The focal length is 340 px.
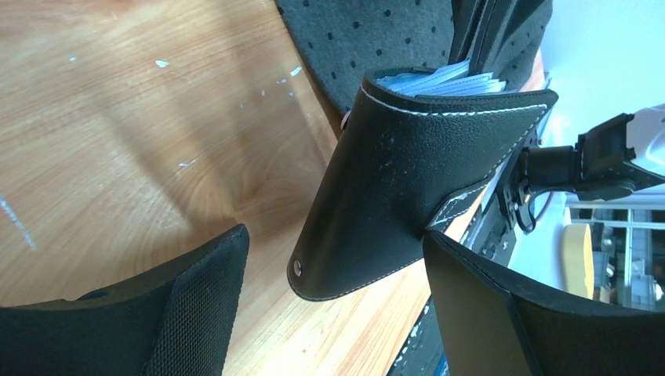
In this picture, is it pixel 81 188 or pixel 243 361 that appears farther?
pixel 243 361

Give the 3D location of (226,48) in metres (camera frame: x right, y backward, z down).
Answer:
(-0.051, -0.152, -0.064)

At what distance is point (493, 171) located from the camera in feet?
0.411

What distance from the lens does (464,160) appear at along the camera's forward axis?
0.361 ft

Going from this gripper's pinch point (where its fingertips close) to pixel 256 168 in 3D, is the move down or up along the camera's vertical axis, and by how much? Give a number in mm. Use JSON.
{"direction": "up", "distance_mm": 29}

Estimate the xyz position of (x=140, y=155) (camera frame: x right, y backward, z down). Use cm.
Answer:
(-7.4, -12.6, -1.4)

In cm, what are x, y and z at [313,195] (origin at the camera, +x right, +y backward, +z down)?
(-1.4, -19.1, 0.2)

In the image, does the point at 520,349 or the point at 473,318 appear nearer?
the point at 520,349

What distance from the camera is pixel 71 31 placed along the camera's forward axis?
0.364ft

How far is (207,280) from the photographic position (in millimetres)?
103

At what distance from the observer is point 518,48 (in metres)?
0.327

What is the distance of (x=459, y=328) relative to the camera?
0.345 feet

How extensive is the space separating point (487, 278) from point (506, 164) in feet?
1.354

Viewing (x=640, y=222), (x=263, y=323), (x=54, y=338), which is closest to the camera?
(x=54, y=338)

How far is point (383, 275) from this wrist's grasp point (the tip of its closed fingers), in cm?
3.0

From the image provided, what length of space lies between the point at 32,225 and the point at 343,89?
0.517 ft

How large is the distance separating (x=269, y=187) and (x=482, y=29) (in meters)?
0.113

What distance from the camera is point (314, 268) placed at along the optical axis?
13.7cm

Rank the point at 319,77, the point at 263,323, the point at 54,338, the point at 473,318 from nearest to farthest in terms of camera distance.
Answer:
1. the point at 54,338
2. the point at 473,318
3. the point at 263,323
4. the point at 319,77

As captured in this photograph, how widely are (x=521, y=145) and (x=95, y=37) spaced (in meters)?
0.508

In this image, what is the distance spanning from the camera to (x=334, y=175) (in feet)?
0.355

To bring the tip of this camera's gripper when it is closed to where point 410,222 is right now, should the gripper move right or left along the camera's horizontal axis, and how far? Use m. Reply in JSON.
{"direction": "right", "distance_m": 0.028}

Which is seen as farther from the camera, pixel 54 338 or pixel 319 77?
pixel 319 77

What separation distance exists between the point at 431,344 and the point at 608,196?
0.965ft

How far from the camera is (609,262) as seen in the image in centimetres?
407.6

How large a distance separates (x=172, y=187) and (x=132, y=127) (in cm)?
2.6

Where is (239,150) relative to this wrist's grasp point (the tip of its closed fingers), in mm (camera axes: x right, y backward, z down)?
(-45, -8, -38)
